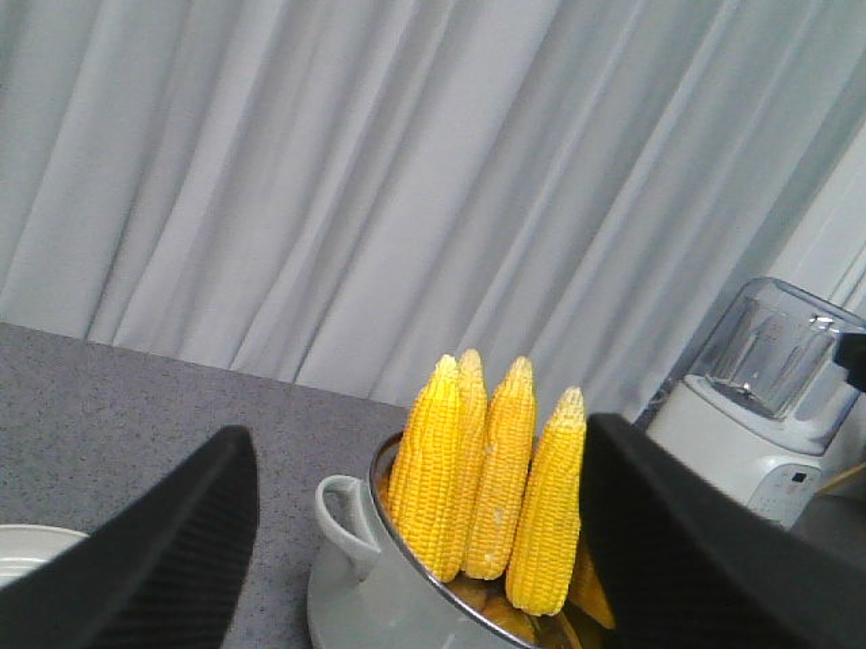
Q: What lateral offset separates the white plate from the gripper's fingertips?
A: Left: 248 millimetres
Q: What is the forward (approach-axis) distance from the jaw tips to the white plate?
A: Approx. 252 millimetres
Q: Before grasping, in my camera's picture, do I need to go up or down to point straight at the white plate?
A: Down
